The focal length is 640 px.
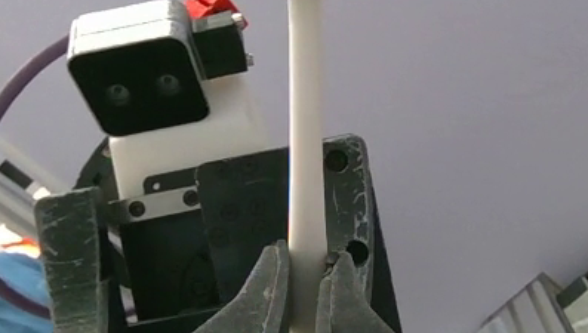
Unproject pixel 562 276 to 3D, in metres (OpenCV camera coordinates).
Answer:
(0.306, 0.125, 0.709)

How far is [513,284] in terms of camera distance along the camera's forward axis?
2.362 ft

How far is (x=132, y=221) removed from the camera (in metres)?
0.239

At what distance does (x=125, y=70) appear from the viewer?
0.225m

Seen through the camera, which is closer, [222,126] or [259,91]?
[222,126]

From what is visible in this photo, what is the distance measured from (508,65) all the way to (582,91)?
8.1 centimetres

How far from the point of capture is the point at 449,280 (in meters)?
0.725

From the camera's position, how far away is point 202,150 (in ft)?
0.812

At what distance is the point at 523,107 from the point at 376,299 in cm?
49.8

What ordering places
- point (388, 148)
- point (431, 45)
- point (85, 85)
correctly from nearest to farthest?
point (85, 85) < point (431, 45) < point (388, 148)

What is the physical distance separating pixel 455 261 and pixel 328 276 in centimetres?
62.1

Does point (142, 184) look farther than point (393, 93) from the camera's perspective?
No

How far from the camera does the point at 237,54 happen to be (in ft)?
0.759

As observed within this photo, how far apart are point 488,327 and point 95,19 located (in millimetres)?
633

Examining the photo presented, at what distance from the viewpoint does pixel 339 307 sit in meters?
0.104

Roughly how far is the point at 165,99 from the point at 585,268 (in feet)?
2.019

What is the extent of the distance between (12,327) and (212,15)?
1.589 m

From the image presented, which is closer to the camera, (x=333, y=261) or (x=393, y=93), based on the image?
(x=333, y=261)

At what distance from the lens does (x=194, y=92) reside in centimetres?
23.5

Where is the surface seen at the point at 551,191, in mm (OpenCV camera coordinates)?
(278, 27, 675)

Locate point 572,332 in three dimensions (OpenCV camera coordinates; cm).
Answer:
(27.8, 16.6, 61.9)

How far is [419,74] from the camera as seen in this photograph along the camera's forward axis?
64.3cm

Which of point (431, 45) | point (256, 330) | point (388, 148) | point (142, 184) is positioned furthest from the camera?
point (388, 148)
